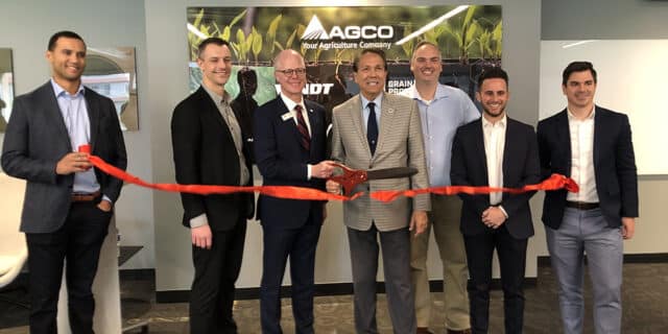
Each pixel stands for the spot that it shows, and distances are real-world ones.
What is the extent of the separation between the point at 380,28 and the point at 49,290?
9.89 feet

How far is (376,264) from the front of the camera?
2828 mm

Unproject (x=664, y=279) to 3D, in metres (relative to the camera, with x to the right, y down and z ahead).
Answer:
(3.06, 1.04, 4.57)

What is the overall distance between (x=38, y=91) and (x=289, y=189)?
1.38 m

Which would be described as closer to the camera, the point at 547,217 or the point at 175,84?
the point at 547,217

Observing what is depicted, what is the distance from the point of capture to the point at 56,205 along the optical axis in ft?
8.23

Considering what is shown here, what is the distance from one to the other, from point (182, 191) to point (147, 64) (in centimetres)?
202

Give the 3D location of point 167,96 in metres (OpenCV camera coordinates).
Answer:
(-1.35, -0.57, 4.01)

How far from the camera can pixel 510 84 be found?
4.24 meters

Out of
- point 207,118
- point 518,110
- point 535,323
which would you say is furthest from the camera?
point 518,110

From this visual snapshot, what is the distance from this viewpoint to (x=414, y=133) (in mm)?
2727

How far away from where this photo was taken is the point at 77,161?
2436 mm

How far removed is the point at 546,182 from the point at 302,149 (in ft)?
4.28

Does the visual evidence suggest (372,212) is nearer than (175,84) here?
Yes

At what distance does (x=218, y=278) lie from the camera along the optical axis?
277 centimetres

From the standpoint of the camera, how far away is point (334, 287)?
4.30 m

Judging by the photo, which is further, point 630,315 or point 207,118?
point 630,315

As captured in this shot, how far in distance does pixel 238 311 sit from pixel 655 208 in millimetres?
4263

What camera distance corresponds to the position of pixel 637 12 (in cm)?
484

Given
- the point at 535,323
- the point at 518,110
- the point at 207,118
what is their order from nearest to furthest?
the point at 207,118 < the point at 535,323 < the point at 518,110

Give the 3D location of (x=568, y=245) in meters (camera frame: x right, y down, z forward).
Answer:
(1.27, 0.43, 2.68)

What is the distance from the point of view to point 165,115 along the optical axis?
4016 mm

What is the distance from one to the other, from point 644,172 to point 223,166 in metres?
4.41
